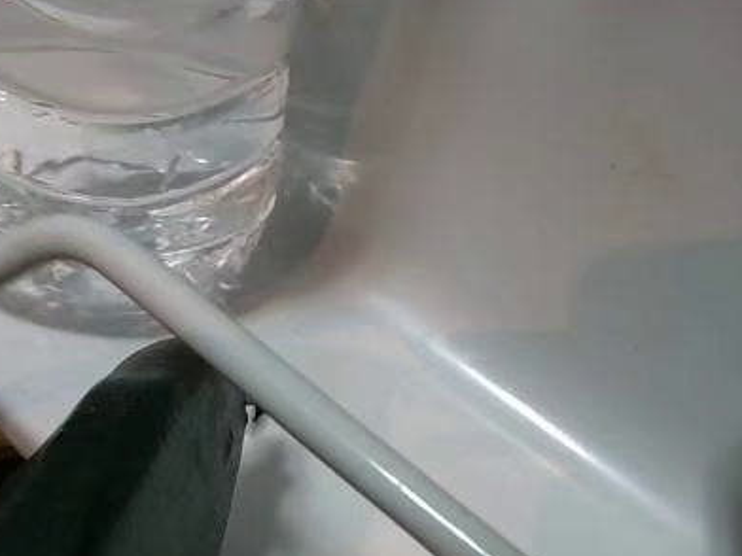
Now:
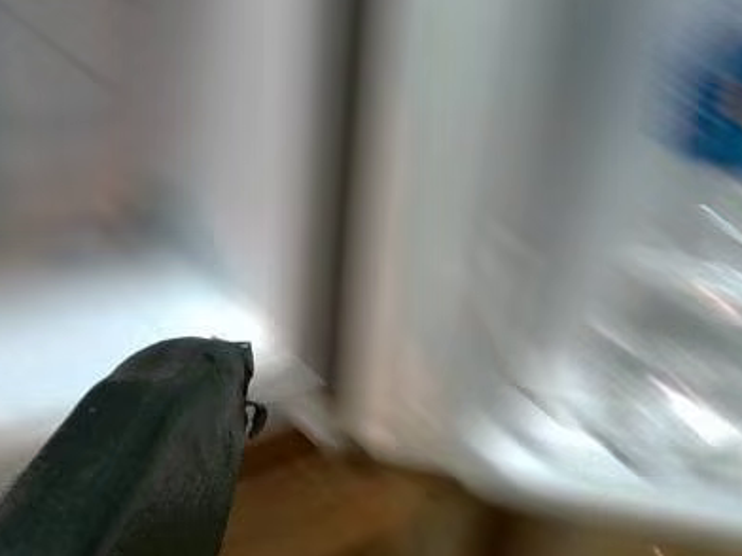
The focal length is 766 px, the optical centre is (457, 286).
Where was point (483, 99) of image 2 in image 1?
out of view
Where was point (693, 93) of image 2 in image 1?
out of view
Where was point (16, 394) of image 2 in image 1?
out of view
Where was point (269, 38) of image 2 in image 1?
out of view
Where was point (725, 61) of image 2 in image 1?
out of view
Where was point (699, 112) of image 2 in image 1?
out of view
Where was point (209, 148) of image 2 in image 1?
out of view
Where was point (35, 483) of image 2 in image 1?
on the gripper
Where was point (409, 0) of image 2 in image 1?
out of view
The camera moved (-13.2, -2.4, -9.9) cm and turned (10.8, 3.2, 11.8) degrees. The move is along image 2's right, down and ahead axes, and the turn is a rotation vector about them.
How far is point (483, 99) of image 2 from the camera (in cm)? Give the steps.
Same point in image 1: out of view, so can't triangulate
Depth by eye ≈ 24.1 cm
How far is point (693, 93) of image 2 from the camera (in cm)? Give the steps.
Same point in image 1: out of view, so can't triangulate
Depth by eye ≈ 21.6 cm
